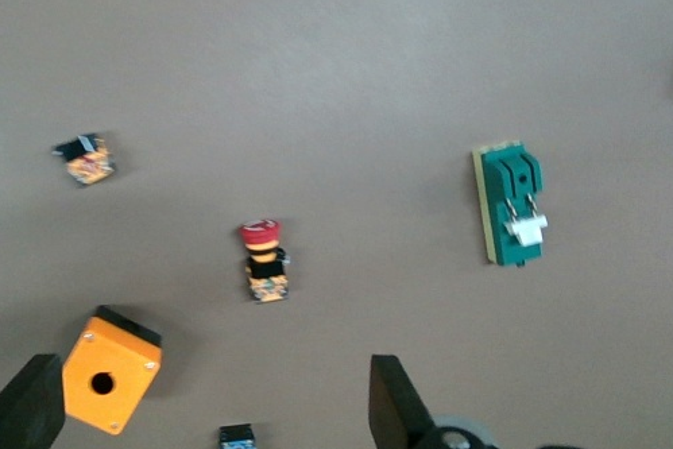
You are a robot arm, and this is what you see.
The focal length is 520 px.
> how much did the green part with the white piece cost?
can't tell from the photo
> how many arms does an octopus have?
An octopus has eight arms.
> How broad is the orange cube box at (x=109, y=371)?
7.3 cm
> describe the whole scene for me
Several small parts that look like electrical components are spread out on a plain grey surface. An orange housing with a round hole sits at the lower left, and a green part with a white piece is over on the right. Black gripper fingers reach in from the bottom edge.
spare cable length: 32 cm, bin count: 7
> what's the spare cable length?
32 cm
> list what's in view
orange box with a hole, red-topped button part, small black and tan part, green part with white piece, small black and blue part, black gripper fingers
